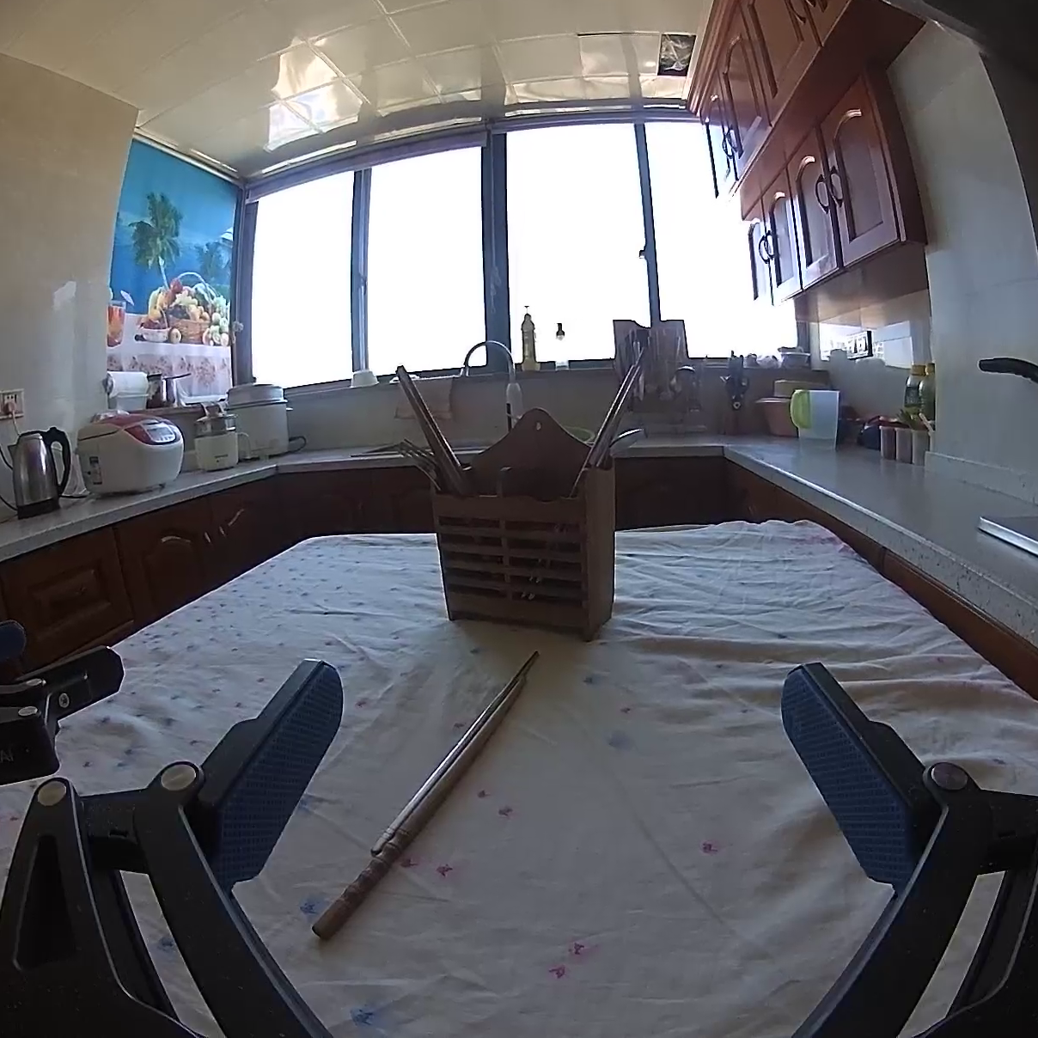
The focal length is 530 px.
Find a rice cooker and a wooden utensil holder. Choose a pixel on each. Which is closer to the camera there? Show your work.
Rice cooker: pixel (125, 450), depth ≈ 103.1 cm
Wooden utensil holder: pixel (535, 563), depth ≈ 42.9 cm
Depths: 42.9 < 103.1
Answer: wooden utensil holder
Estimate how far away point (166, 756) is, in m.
0.236
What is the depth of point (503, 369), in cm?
204.2
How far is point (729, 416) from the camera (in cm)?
178.3
